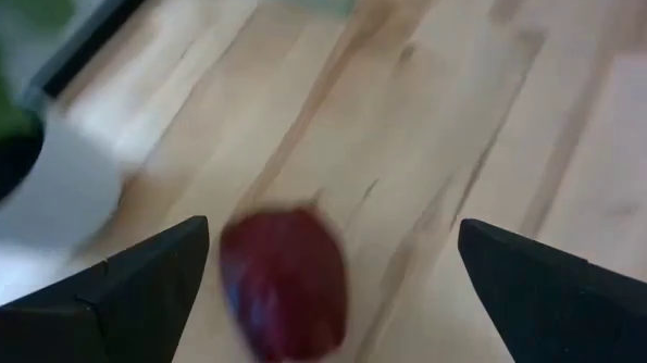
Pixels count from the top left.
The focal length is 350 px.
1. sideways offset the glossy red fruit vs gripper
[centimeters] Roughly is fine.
left 2 centimeters
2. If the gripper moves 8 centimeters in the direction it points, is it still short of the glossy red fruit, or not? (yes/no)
no
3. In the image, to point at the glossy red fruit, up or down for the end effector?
down
